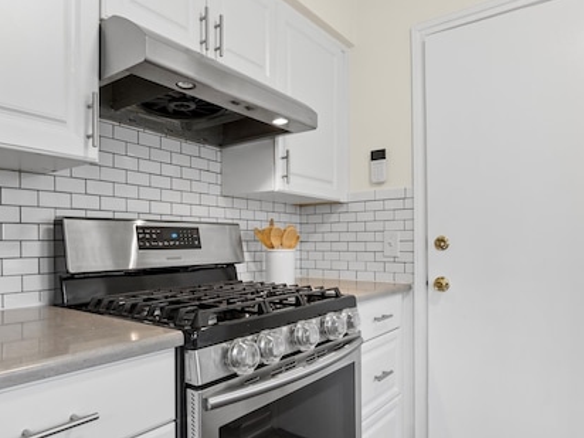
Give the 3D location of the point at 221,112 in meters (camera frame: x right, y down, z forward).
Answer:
(-0.28, -0.41, 1.66)

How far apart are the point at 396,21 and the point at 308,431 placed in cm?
200

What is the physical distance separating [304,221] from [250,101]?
122 cm

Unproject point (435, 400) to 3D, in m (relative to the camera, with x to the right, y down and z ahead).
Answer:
(0.68, 0.87, 2.03)

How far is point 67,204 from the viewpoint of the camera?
1454 mm

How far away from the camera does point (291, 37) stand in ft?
6.57

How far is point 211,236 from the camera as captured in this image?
6.24ft

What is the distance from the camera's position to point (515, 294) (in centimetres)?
187

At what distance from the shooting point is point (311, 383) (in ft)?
4.36

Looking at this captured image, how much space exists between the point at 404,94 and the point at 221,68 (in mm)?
1183

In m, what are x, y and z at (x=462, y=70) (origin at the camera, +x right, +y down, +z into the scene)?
(0.78, -0.68, 2.05)

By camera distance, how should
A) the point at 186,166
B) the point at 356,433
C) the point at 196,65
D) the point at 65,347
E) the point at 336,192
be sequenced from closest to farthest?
the point at 65,347 < the point at 196,65 < the point at 356,433 < the point at 186,166 < the point at 336,192

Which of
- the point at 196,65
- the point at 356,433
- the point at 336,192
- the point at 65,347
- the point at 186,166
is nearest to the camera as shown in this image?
the point at 65,347

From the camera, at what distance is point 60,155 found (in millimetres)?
1139

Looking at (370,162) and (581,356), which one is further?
(370,162)

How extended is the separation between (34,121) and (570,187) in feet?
6.30

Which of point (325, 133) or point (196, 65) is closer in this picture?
point (196, 65)

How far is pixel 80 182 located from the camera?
1494 mm

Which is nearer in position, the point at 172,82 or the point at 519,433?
the point at 172,82

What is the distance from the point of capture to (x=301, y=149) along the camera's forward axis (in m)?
2.04

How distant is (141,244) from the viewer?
5.20ft

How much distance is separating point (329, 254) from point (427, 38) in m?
1.20

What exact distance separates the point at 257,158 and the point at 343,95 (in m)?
0.73
